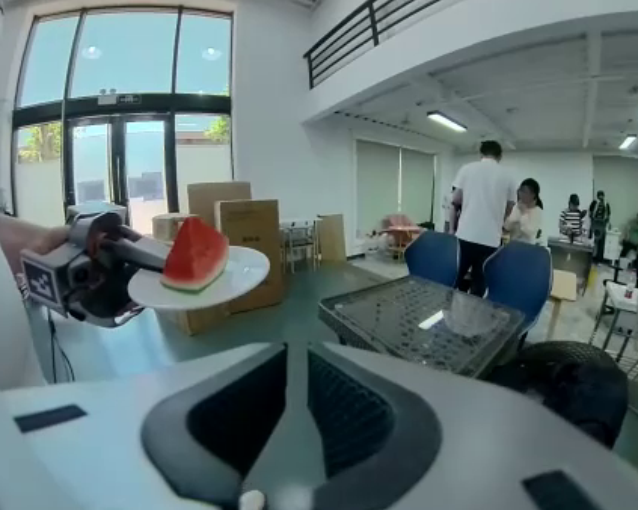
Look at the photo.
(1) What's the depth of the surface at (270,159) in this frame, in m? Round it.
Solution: roughly 3.30 m
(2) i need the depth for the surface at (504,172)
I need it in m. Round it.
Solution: roughly 1.39 m
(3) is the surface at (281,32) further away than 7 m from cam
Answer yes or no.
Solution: no
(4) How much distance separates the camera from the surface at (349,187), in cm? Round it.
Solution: roughly 422 cm
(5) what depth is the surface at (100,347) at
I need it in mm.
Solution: roughly 1278 mm
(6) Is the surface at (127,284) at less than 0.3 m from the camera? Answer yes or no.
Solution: yes
